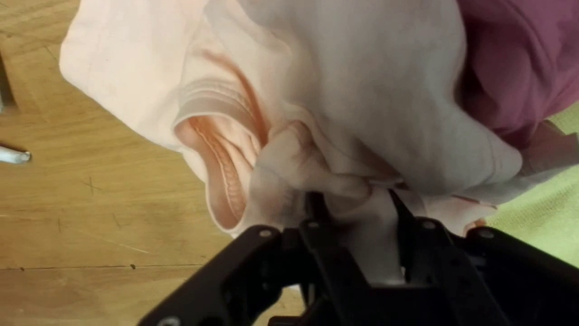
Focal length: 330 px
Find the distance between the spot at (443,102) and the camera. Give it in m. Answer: 0.114 metres
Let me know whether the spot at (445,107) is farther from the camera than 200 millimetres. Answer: No
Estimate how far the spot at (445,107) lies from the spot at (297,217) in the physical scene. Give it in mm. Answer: 74 millimetres
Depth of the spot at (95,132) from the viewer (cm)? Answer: 25.6 centimetres
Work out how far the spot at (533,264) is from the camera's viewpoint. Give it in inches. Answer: 4.0 inches
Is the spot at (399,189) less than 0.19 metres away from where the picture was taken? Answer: Yes
